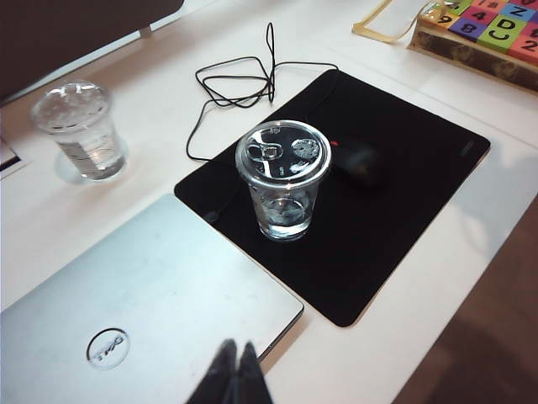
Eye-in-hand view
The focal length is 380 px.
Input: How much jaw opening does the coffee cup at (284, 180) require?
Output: 8.7 cm
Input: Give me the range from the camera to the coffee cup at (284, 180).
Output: 35.9 cm
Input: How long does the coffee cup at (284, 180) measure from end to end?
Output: 13.1 cm
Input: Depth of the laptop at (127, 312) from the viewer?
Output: 39.2 cm
